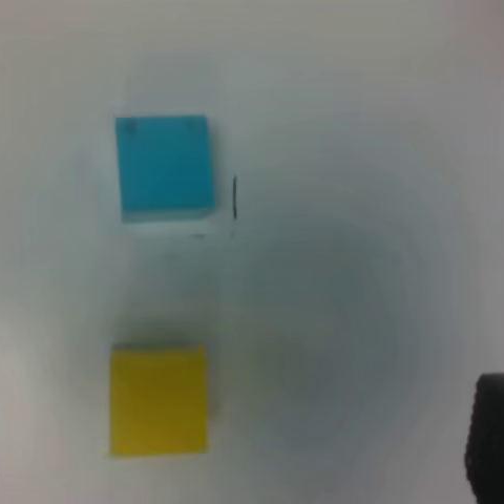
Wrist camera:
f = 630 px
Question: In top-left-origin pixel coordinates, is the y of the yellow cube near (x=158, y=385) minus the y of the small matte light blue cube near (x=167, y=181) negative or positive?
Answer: Positive.

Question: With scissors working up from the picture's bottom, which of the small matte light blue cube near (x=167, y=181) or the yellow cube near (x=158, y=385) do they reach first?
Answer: The yellow cube.

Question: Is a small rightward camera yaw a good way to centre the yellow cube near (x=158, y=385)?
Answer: No.

